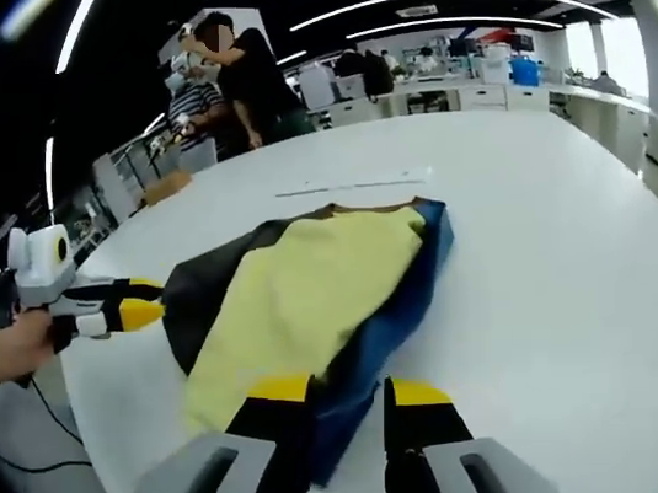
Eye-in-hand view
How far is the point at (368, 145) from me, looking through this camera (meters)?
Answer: ~0.62m
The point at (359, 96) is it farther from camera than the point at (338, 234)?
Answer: yes
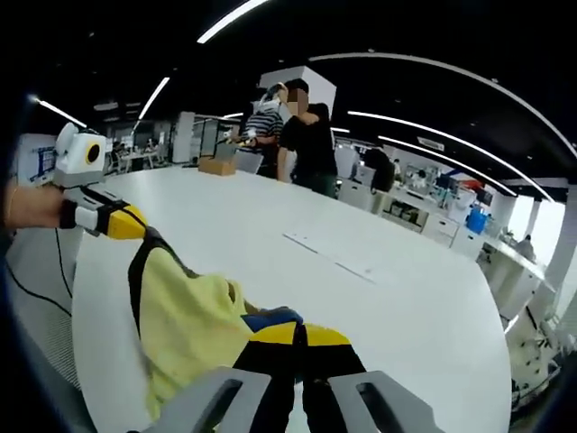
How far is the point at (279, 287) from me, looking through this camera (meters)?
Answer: ~0.34m
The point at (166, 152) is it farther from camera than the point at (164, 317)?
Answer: yes
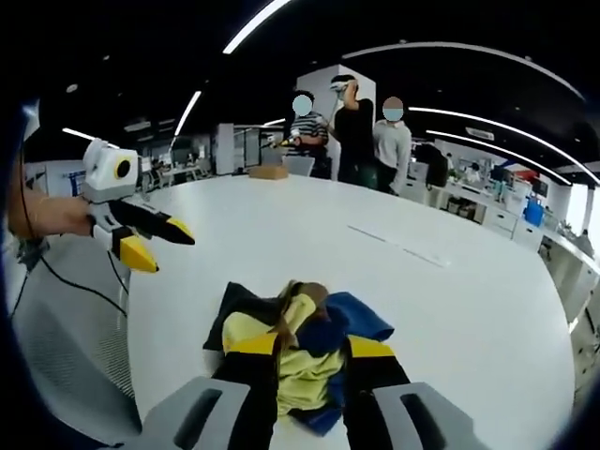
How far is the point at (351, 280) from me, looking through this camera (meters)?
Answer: ~0.33m
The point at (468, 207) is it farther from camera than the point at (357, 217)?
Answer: yes
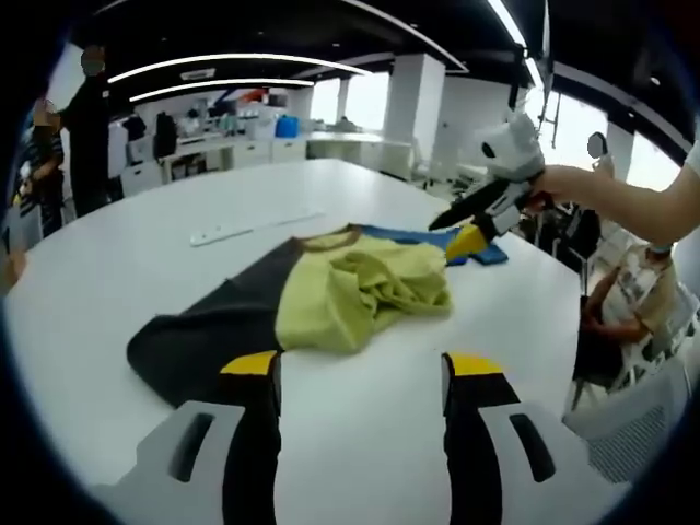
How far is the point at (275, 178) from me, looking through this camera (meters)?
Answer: ~0.73m
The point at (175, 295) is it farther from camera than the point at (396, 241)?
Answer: no
